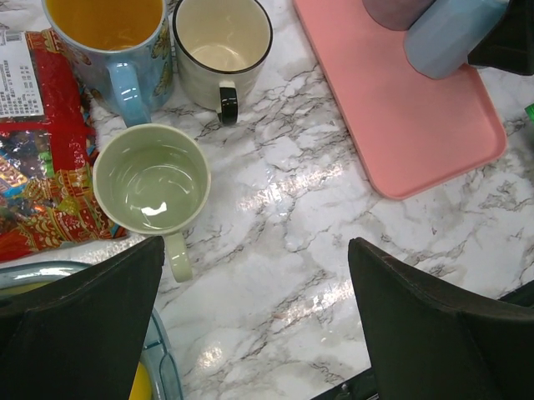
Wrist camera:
### If a tag for the gripper must sit beside it facing away from the green mug, should it go on the gripper's left or right side?
Right

### The handle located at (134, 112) would linger in the frame longest under a pan in which direction, right or left?
Left

### Would pulling the green mug to the left bring it closer to the centre of the photo?
No

### Moving the pink tray located at (423, 131) which way, left or right, would make it more off-centre in the picture?
Right

### If you read the image row by row starting at the top edge, which of the blue cup or the green mug comes up first?
The blue cup

